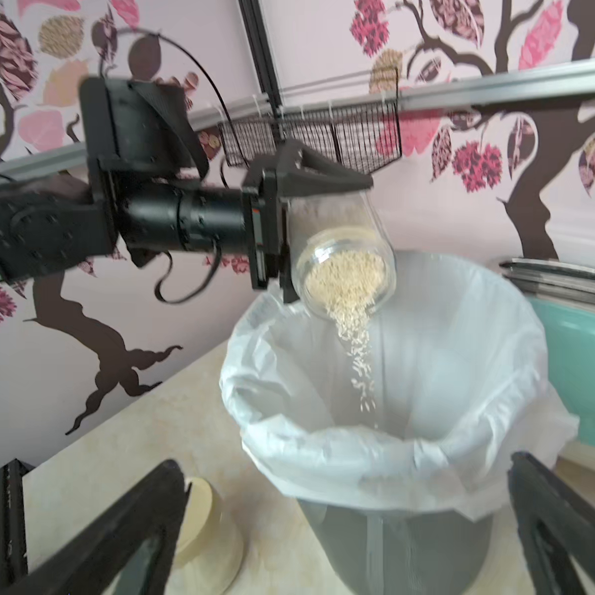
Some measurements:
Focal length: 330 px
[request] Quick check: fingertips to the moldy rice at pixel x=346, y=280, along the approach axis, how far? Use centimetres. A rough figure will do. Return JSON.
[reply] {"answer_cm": 17}
